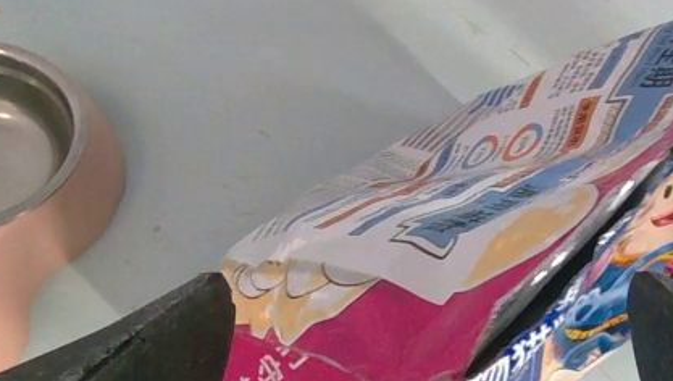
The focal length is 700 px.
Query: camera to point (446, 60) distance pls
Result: 58.9 centimetres.
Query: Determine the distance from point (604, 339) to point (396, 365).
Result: 22.9 centimetres.
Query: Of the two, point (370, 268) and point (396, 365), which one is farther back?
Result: Point (370, 268).
